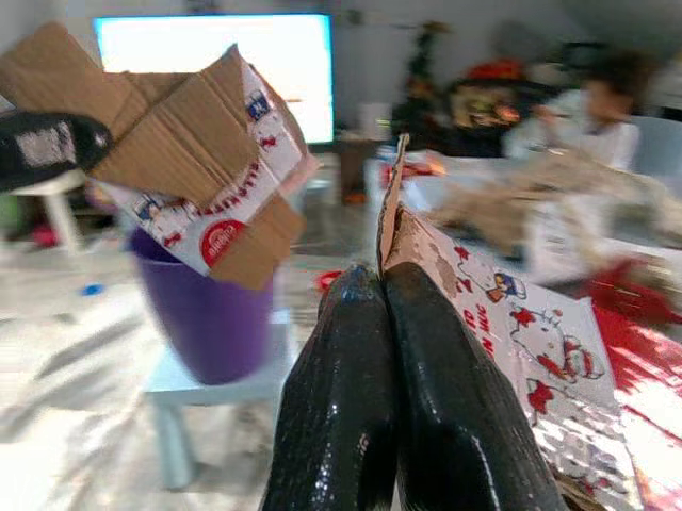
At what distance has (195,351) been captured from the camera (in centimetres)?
83.3

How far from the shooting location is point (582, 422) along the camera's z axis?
12.5 centimetres

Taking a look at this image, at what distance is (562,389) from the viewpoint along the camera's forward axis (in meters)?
0.13

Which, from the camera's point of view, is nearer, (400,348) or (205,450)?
(400,348)

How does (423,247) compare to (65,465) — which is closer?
(423,247)

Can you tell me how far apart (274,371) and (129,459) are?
0.45 m

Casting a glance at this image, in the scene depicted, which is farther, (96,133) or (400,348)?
(96,133)

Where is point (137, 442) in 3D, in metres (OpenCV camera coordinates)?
(-0.494, 0.480, 1.063)

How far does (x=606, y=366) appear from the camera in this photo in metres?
0.15

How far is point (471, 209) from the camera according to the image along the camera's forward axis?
412 mm

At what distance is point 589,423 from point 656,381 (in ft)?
0.14

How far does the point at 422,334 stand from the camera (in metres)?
0.07

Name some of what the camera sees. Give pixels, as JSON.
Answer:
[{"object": "bin", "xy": [208, 315]}]

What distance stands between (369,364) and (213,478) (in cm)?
108.0

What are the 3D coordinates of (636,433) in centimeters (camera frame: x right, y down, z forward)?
(8.9, 5.6, 12.9)

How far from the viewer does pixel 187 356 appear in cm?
84.1

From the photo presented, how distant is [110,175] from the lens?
0.28 m

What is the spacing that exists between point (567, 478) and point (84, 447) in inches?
48.70
